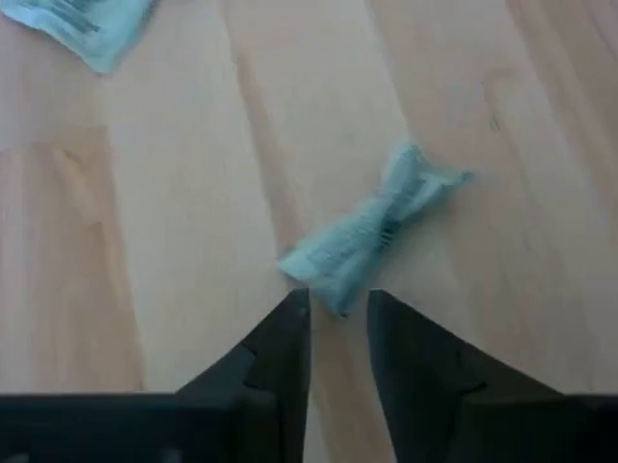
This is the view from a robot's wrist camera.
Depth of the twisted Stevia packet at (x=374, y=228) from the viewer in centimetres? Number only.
11.7
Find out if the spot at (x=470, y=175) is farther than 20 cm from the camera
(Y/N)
N.
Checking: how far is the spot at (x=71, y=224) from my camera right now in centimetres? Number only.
12.1
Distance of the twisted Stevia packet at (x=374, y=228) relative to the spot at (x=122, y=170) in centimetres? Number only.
7.7
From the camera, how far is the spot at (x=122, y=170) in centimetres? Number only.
12.4
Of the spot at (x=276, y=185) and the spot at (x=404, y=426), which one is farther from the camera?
spot at (x=276, y=185)
